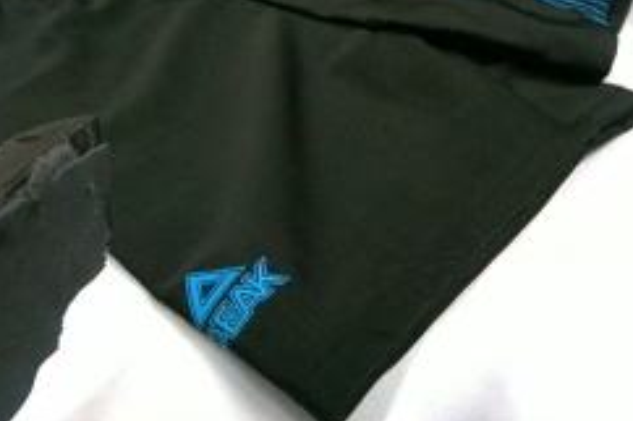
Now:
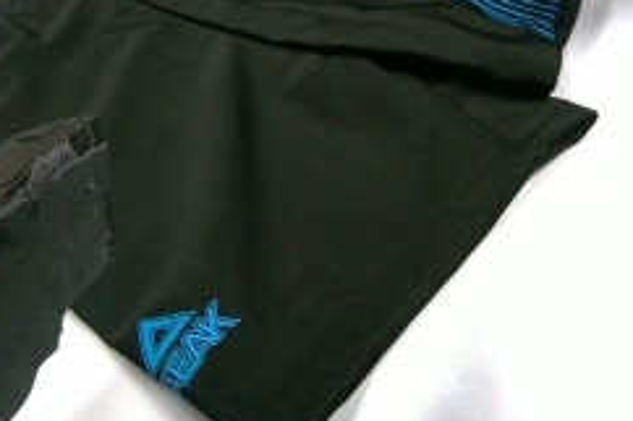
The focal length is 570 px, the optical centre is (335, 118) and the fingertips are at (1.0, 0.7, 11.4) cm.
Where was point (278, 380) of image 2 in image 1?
[328, 338]
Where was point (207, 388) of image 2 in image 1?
[256, 341]
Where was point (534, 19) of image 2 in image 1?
[586, 6]
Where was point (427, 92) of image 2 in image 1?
[478, 72]
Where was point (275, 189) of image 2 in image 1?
[323, 157]
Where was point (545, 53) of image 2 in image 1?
[600, 38]
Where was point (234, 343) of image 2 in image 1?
[283, 300]
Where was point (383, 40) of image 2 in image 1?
[433, 18]
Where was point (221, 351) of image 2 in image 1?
[269, 307]
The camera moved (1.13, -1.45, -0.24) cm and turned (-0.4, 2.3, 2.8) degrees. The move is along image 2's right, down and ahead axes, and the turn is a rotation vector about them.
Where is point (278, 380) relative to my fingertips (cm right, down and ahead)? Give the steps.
Match in image 1: (328, 338)
Lens distortion: small
Without the rotation = (328, 338) rotated by (0.4, -2.3, -2.8) degrees = (316, 334)
Disparity in y = 334 - 380 = -46 px
Pixels from centre = 334 - 118 = 216 px
Depth = (focal length * move down - pixels from centre * move ahead) / disparity = (570 * (-1.45) - 216 * (-0.24)) / (-46) = (-826.5 - (-51.84)) / (-46) = -774.66 / (-46) = 16.8 cm
Right of the camera = (x - centre x) * depth / focal length = (278 - 335) * 16.8 / 570 = -1.7 cm
Down from the camera = (y - centre y) * depth / focal length = (380 - 118) * 16.8 / 570 = 7.7 cm
From the fingertips = (right, down, depth) - fingertips = (-1.7, 7.7, 16.8) - (1.0, 0.7, 11.4) = (-2.7, 7.0, 5.4) cm
Would the fingertips close on that exact spot? no
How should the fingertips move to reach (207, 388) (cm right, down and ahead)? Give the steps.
Match in image 1: (256, 341)
Lens distortion: small
Without the rotation = (256, 341) rotated by (0.4, -2.3, -2.8) degrees = (244, 342)
Disparity in y = 342 - 388 = -46 px
Pixels from centre = 342 - 118 = 224 px
Depth = (focal length * move down - pixels from centre * move ahead) / disparity = (570 * (-1.45) - 224 * (-0.24)) / (-46) = (-826.5 - (-53.76)) / (-46) = -772.74 / (-46) = 16.8 cm
Right of the camera = (x - centre x) * depth / focal length = (207 - 335) * 16.8 / 570 = -3.8 cm
Down from the camera = (y - centre y) * depth / focal length = (388 - 118) * 16.8 / 570 = 8.0 cm
From the fingertips = (right, down, depth) - fingertips = (-3.8, 8.0, 16.8) - (1.0, 0.7, 11.4) = (-4.8, 7.3, 5.4) cm
Would the fingertips close on that exact spot? no
